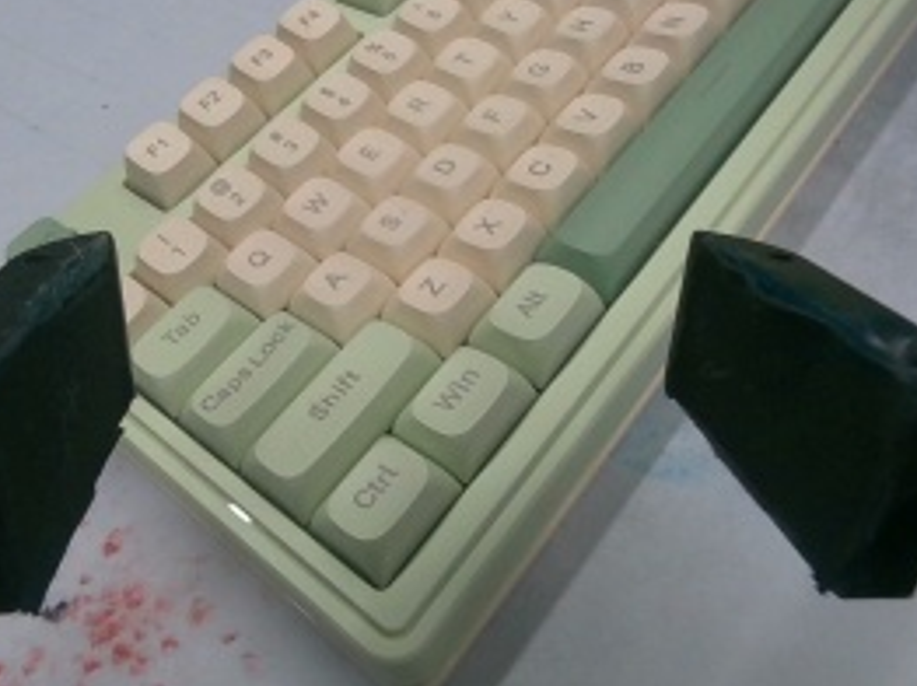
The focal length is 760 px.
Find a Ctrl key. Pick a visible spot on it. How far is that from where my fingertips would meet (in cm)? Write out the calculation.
Where the fingertips would meet: at (395, 297), depth ~ 10.8 cm
Ctrl key: at (390, 502), depth ~ 12.9 cm
Forward = object depth - fingertip depth = 12.9 - 10.8 = 2.1 cm
Right of the fingertips ~ 0.0 cm
Down from the fingertips ~ 3.4 cm
Distance = sqrt(forward**2 + right**2 + down**2) = sqrt(2.1**2 + 0.0**2 + 3.4**2) = 4.0 cm
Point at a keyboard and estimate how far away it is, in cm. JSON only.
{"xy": [404, 211], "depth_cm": 16.6}
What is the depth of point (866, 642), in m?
0.125
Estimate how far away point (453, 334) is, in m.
0.150
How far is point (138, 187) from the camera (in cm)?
19.2
